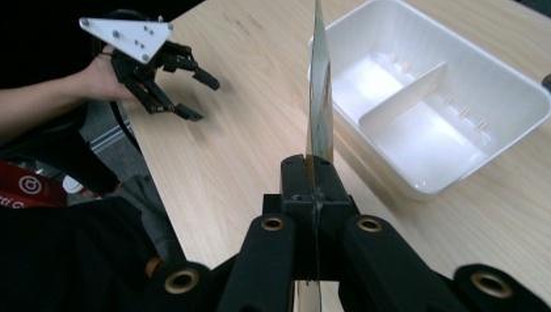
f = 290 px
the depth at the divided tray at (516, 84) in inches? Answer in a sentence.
It's about 10.9 inches away.
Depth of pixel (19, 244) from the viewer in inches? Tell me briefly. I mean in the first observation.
Around 14.7 inches.
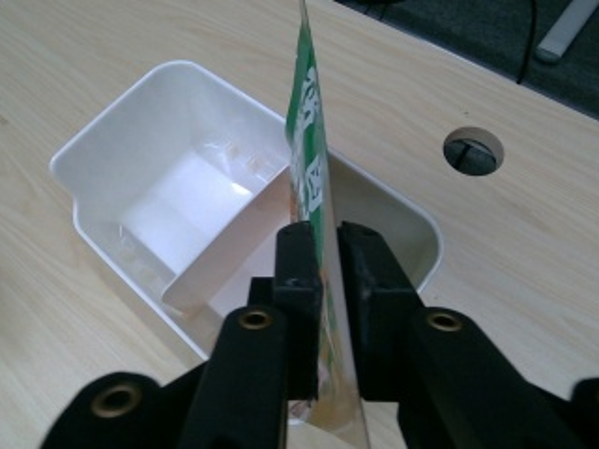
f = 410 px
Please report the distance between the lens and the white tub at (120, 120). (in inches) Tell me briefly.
Depth: 11.4 inches.
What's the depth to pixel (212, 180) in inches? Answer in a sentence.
It's 13.8 inches away.
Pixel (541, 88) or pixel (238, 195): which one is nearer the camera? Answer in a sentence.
That's pixel (238, 195).
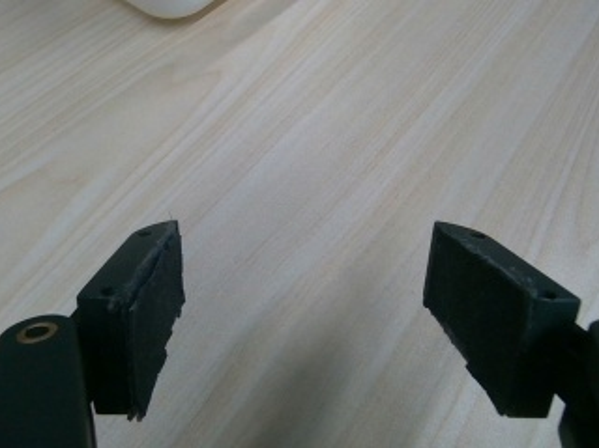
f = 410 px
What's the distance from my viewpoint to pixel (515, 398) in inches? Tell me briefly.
3.0 inches or so.
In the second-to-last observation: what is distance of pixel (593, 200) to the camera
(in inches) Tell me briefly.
Close to 12.7 inches.
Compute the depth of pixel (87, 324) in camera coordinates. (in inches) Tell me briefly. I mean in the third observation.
Estimated at 2.6 inches.
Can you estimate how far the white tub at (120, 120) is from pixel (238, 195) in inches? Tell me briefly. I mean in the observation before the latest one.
Just about 4.2 inches.
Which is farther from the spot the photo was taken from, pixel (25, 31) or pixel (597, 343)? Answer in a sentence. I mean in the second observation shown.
It would be pixel (25, 31).
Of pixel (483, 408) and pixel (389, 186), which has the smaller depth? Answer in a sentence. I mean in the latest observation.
It's pixel (483, 408).
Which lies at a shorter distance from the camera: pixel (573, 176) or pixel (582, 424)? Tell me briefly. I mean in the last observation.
Pixel (582, 424), I think.
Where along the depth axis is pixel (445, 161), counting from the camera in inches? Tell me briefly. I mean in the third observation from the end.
Approximately 13.5 inches.
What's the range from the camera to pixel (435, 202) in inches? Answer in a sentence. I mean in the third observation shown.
I'd say 6.4 inches.
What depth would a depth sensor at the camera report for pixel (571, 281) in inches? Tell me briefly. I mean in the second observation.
Close to 11.9 inches.
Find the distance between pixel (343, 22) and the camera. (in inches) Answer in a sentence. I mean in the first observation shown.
The depth is 14.3 inches.
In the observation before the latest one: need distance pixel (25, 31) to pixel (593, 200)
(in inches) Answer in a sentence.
It's about 23.2 inches.
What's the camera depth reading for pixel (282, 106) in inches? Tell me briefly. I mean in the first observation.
About 17.0 inches from the camera.
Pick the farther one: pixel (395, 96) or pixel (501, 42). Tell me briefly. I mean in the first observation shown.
Pixel (501, 42).
